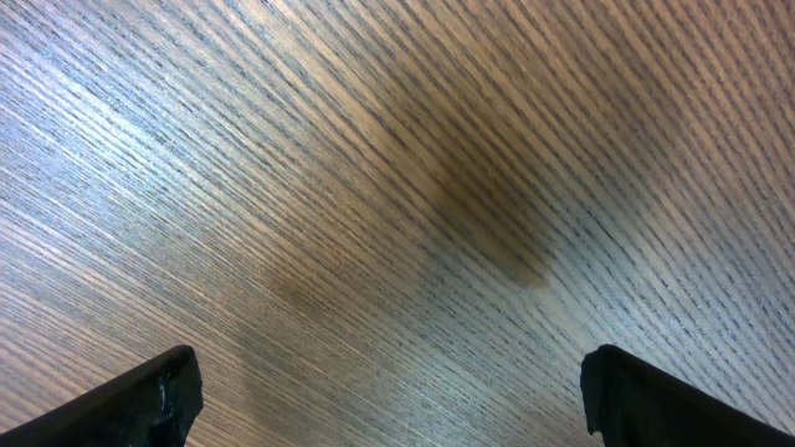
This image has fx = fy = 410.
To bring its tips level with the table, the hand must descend 2.3 centimeters.
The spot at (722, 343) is 0.0 centimeters above the table.
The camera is 9.5 centimeters above the table.
